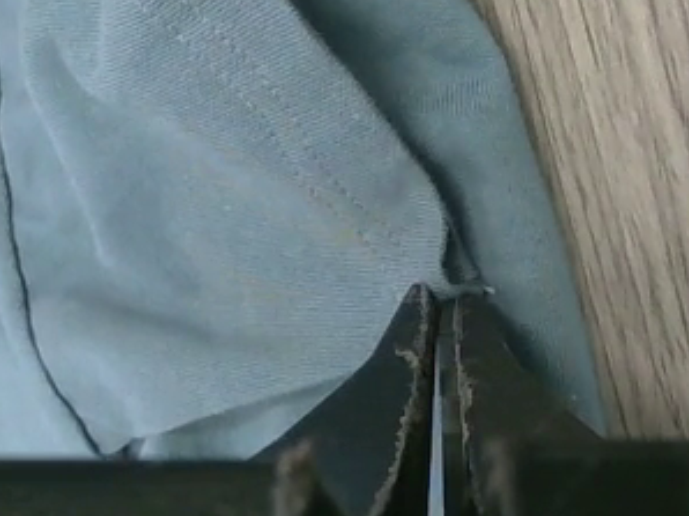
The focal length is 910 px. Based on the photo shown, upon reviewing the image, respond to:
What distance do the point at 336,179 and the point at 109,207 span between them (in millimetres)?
66

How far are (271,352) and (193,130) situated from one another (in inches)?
1.71

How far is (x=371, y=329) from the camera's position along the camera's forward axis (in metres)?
0.157

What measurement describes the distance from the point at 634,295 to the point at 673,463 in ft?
0.343

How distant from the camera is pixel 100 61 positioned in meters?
0.165

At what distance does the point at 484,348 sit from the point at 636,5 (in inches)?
2.14

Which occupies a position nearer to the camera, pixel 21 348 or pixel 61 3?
pixel 61 3

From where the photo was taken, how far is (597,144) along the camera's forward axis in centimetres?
13.3

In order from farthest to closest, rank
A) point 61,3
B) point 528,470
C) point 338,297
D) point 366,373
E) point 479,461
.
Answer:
point 61,3, point 338,297, point 366,373, point 479,461, point 528,470

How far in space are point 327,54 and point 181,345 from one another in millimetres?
74

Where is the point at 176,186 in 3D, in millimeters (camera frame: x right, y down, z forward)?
(-32, -14, 179)

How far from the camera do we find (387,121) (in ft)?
0.481

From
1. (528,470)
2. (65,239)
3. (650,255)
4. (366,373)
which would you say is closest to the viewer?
(528,470)

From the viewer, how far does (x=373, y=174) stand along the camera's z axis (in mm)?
143

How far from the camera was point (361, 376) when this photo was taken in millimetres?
107

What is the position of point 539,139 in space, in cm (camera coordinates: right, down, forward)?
(3.1, -1.8, 13.9)

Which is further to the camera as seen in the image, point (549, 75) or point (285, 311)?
point (285, 311)

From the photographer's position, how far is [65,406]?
216 millimetres

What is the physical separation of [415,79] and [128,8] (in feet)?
0.152

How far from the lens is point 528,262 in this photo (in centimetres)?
13.8

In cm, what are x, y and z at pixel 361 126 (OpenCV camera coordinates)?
(0.3, -2.0, 14.0)

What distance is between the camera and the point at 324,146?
0.472 ft

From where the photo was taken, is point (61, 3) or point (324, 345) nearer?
point (324, 345)
